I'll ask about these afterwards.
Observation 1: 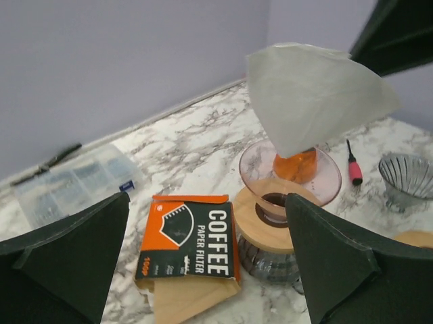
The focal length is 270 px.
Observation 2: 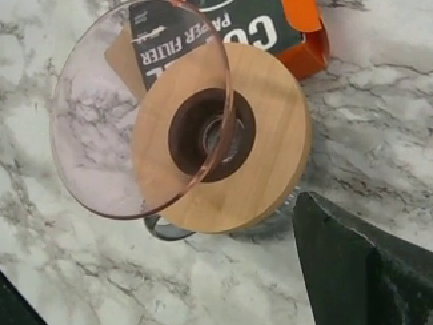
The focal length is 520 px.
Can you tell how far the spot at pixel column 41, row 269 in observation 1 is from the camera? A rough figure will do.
0.08 m.
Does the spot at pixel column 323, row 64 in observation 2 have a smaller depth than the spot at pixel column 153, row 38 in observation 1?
Yep.
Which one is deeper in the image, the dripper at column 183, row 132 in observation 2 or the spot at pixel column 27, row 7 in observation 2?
The spot at pixel column 27, row 7 in observation 2.
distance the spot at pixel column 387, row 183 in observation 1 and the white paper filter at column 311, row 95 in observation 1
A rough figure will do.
0.31 m.
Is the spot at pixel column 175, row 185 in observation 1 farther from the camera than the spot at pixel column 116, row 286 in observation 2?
Yep.
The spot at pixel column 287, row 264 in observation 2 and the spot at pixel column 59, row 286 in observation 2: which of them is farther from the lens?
The spot at pixel column 59, row 286 in observation 2.
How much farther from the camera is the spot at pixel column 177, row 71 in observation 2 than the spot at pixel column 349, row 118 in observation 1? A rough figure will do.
0.11 m.
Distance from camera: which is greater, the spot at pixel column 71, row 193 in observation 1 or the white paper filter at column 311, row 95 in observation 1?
The spot at pixel column 71, row 193 in observation 1.
